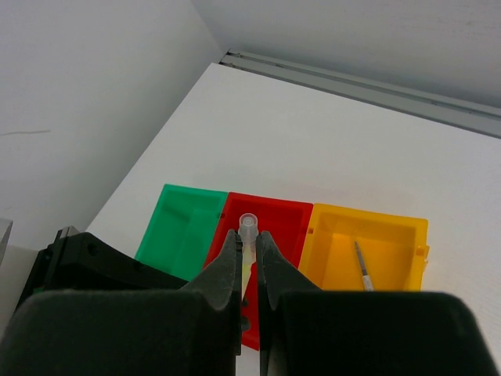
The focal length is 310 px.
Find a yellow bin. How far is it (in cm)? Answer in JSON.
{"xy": [392, 240], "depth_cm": 36.6}
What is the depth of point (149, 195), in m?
0.60
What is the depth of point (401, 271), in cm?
35.6
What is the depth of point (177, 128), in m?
0.65
